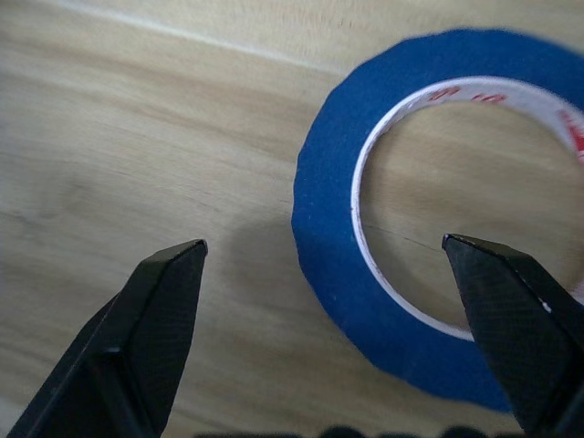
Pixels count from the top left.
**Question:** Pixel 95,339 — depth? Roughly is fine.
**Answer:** 6 centimeters

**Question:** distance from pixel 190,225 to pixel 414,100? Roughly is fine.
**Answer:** 9 centimeters

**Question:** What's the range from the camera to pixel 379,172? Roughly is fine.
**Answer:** 13 centimeters

